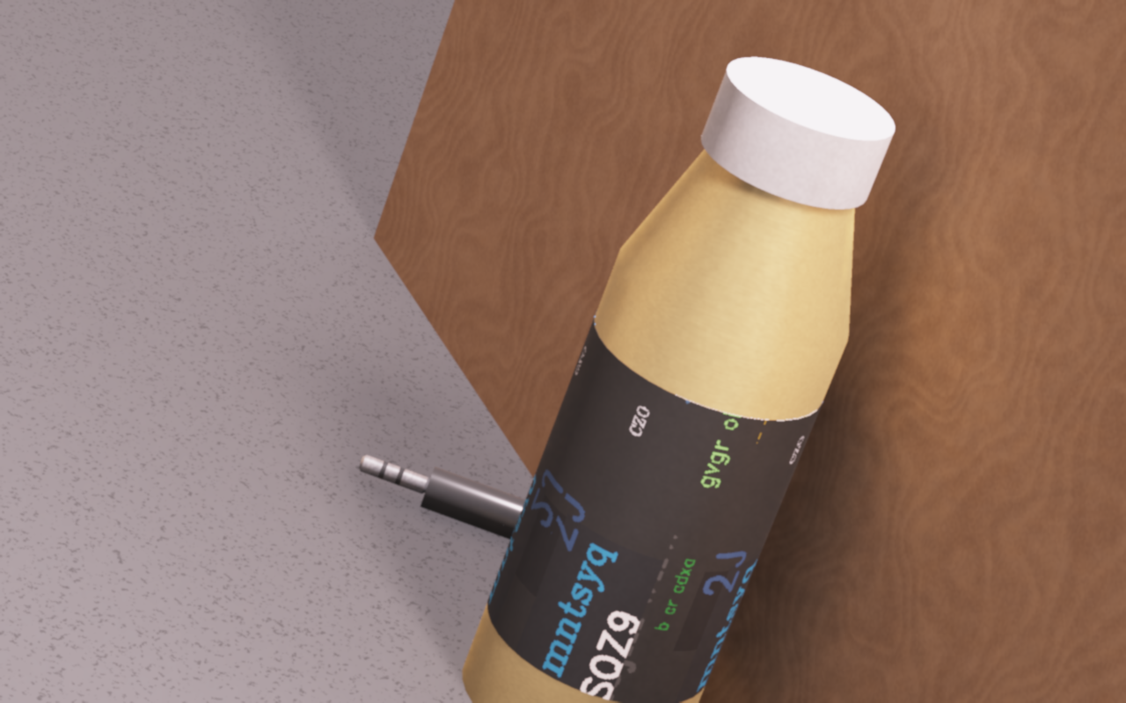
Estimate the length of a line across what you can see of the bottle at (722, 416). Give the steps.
True size ≈ 4.2 cm
Opposite edges: (578, 361), (803, 448)
Apparent size = √((803 - 578)² + (448 - 361)²) = 241 px
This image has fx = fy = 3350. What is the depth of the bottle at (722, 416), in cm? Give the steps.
Distance = focal length × true size / apparent size = 3350 × 4.2 / 241 = 58.4 cm
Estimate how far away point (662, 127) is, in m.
0.657
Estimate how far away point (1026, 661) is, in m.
0.534
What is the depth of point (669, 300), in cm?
56.1
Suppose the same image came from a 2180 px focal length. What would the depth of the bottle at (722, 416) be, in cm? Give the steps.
Distance = focal length × true size / apparent size = 2180 × 4.2 / 241 = 38.0 cm
